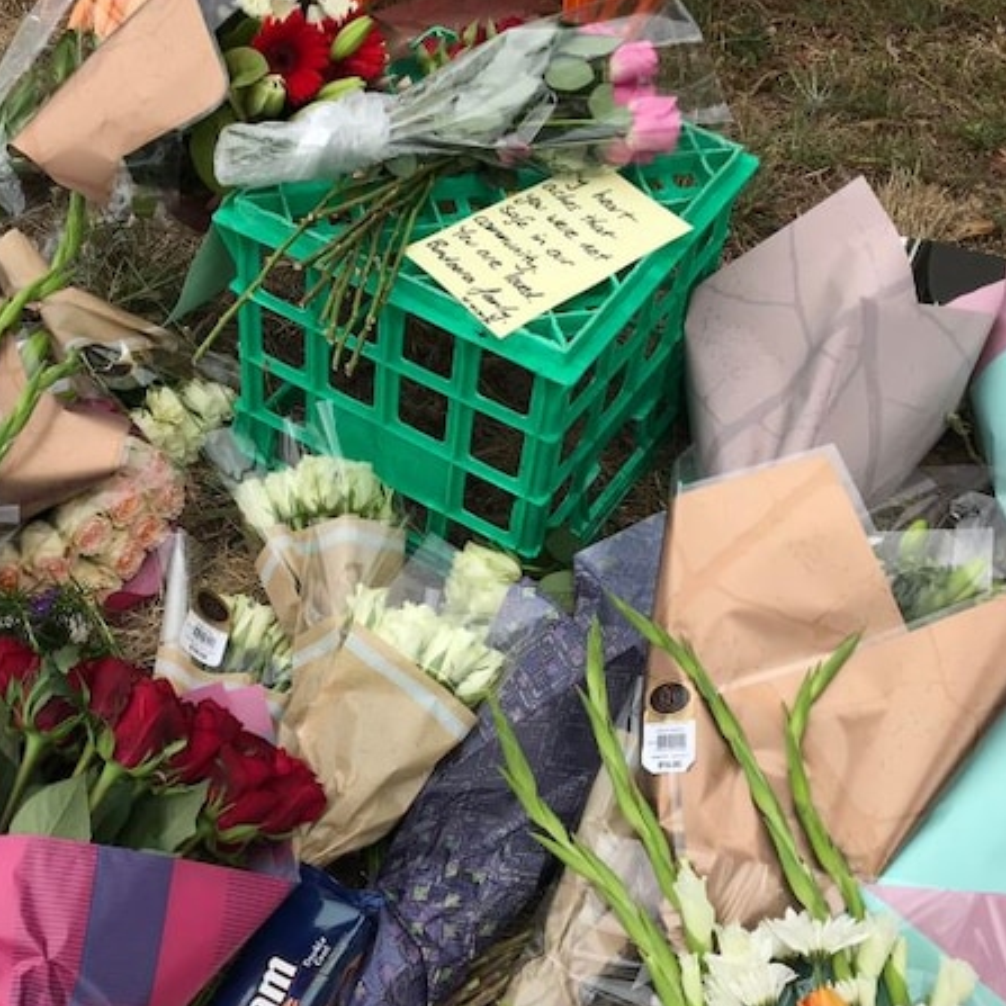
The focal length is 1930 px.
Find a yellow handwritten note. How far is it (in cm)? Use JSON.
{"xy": [545, 246], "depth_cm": 166.1}
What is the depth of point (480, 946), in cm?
154.9
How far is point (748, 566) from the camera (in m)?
1.458
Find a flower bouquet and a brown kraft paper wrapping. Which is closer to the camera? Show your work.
Flower bouquet: pixel (455, 133), depth ~ 167.2 cm
Brown kraft paper wrapping: pixel (761, 649), depth ~ 144.7 cm
Compare the depths: 144.7 < 167.2
Answer: brown kraft paper wrapping
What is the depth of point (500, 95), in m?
1.672
